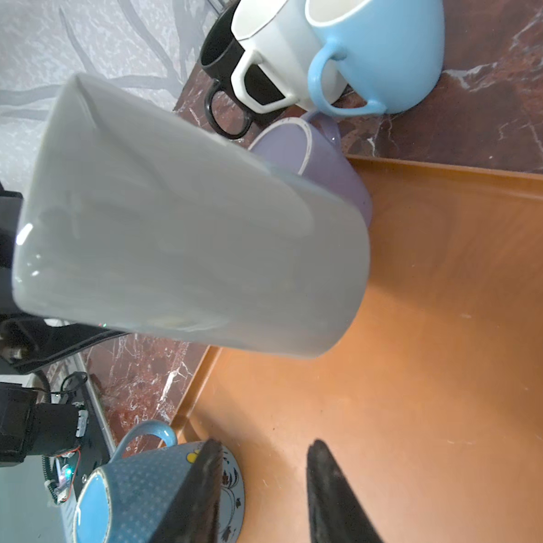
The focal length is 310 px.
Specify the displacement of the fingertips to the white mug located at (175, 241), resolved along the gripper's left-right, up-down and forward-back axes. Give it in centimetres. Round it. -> Left 2 cm / up 5 cm / forward 3 cm
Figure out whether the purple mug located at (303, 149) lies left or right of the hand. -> Right
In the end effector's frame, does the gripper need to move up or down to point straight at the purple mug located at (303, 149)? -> Up
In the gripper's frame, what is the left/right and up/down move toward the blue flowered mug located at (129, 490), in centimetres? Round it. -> Left 8 cm / down 12 cm
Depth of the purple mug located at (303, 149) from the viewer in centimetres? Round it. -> Roughly 21 cm
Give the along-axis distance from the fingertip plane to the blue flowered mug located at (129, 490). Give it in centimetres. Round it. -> Roughly 6 cm
